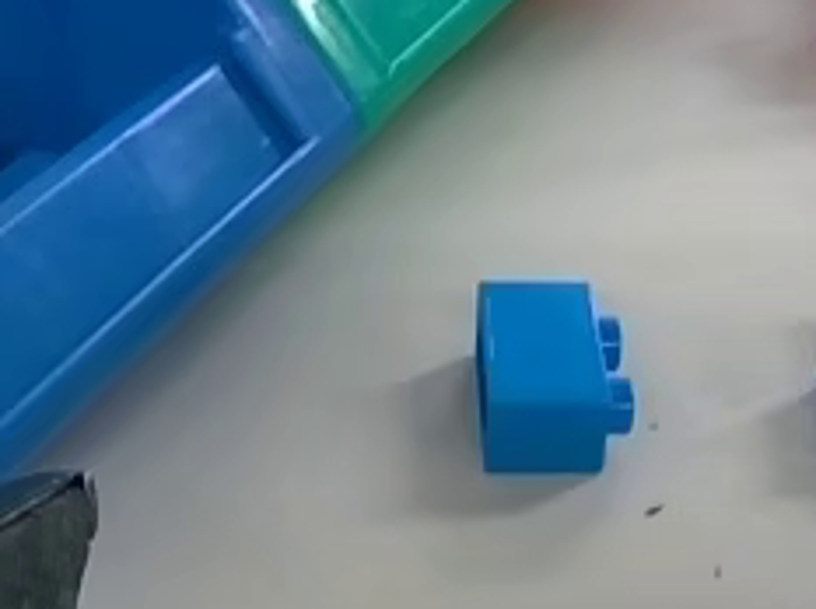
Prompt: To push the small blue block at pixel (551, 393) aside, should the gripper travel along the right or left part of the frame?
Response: right

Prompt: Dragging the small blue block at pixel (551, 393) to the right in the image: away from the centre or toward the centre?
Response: away from the centre

